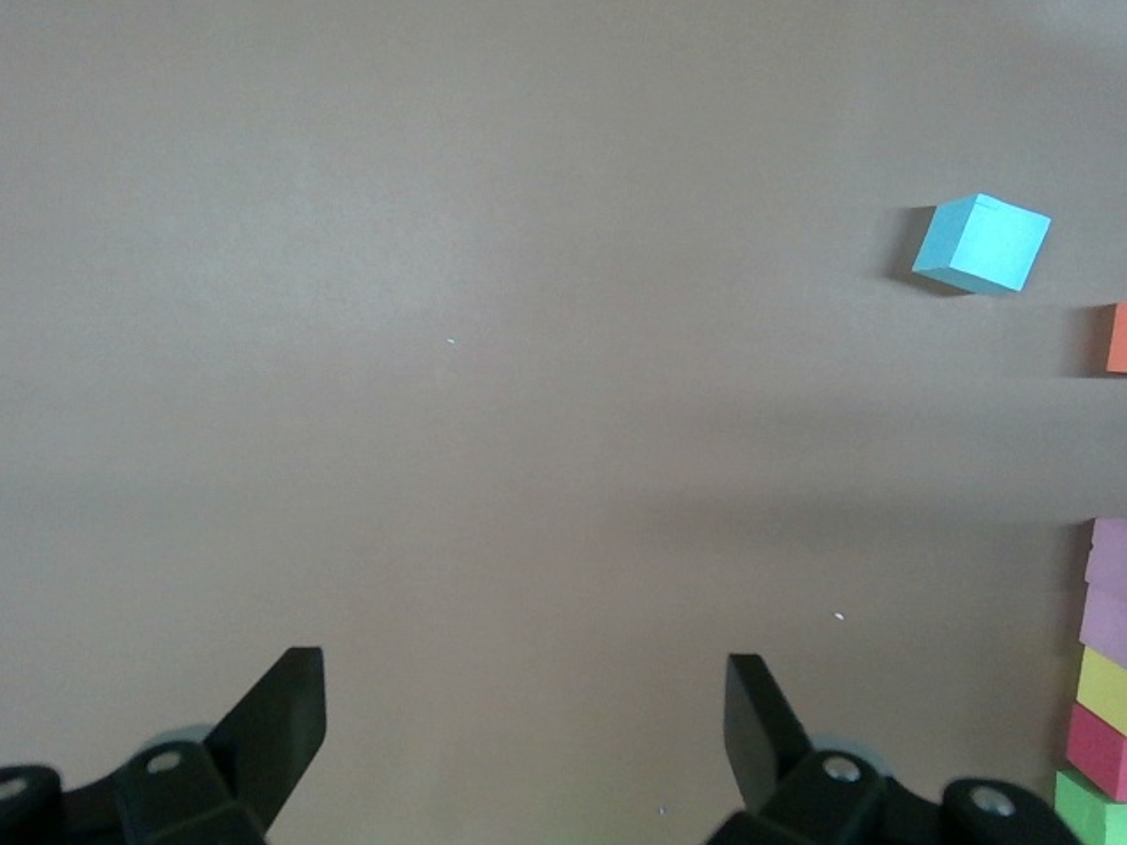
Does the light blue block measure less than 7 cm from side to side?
No.

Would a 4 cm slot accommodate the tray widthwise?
I don't see any tray in this image.

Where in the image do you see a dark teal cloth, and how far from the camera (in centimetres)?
I don't see any dark teal cloth in this image.

